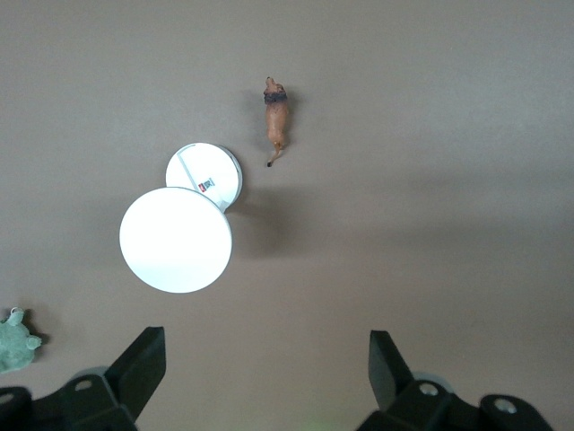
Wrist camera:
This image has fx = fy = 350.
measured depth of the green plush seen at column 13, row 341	630 millimeters
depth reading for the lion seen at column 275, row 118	503 millimeters
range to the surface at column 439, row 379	635 millimeters
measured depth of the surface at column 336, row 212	586 millimeters
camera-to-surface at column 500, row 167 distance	559 millimeters
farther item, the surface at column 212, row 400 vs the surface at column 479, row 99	The surface at column 212, row 400
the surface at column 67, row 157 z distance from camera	588 millimeters
